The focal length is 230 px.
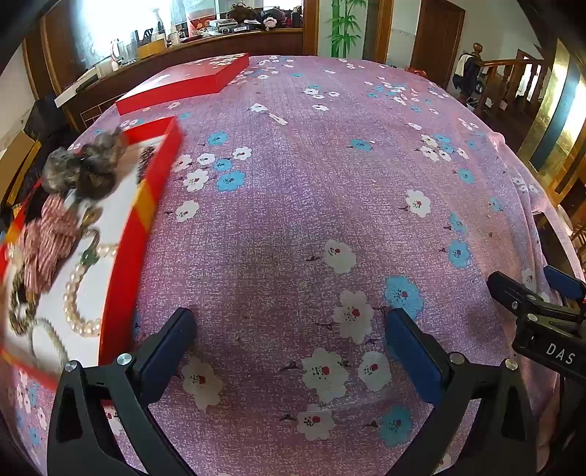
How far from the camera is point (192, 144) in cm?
20.4

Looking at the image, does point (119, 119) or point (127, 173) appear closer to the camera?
point (127, 173)

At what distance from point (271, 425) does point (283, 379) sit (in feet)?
0.08

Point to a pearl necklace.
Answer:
(69, 298)

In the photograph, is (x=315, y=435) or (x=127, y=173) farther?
(x=127, y=173)

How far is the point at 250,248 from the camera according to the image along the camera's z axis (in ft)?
0.45

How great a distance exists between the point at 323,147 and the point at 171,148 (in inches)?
5.78

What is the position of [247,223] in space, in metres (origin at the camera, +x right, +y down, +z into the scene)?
(-0.029, -0.014, 0.146)

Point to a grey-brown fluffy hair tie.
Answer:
(92, 161)

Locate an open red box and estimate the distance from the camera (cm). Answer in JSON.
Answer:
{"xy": [147, 205], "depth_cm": 13.9}

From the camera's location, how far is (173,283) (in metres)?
0.12

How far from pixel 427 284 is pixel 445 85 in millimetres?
4697

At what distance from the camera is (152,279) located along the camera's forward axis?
123 mm

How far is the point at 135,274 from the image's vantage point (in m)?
0.12

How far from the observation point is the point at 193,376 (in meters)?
0.09

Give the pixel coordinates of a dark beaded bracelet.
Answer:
(20, 311)

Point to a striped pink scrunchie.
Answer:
(51, 238)

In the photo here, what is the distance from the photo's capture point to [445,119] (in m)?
0.27

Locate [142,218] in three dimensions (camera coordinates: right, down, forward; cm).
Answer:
(-10.3, -1.9, 13.1)

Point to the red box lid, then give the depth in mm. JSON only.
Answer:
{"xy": [190, 84], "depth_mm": 280}

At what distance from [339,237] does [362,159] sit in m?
0.09

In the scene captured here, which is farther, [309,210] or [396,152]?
[396,152]

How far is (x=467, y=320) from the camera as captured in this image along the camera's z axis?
10.6cm
